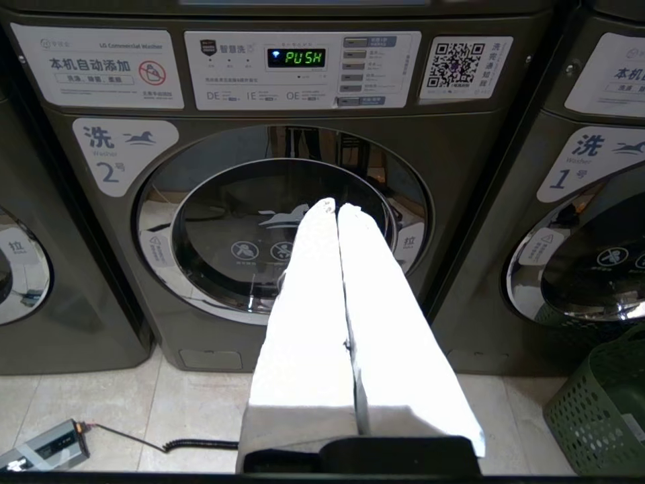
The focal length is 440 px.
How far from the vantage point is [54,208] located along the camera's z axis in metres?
0.747

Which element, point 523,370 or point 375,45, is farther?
point 523,370

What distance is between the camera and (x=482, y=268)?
925mm

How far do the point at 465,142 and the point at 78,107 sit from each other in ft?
1.807

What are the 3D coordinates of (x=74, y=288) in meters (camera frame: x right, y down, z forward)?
(-0.527, 0.098, 0.908)

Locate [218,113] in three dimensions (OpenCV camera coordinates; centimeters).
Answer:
(-14.0, -17.2, 58.9)

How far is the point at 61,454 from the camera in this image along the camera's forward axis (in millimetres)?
1032

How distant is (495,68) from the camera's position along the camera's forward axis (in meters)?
0.589

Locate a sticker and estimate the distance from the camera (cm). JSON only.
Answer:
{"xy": [97, 67], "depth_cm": 52.8}

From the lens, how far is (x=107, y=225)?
77.5cm

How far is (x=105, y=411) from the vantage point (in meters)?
1.154

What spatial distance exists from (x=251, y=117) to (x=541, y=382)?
1.163 meters

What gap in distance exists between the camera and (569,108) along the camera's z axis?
0.630m

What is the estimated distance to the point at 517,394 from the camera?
1277 millimetres

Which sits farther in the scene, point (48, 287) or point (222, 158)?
point (48, 287)

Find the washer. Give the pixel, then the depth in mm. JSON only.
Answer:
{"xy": [296, 202], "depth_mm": 759}

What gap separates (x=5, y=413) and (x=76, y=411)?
0.620ft

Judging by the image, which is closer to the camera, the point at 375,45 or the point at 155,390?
the point at 375,45

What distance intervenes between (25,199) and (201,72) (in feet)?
1.347
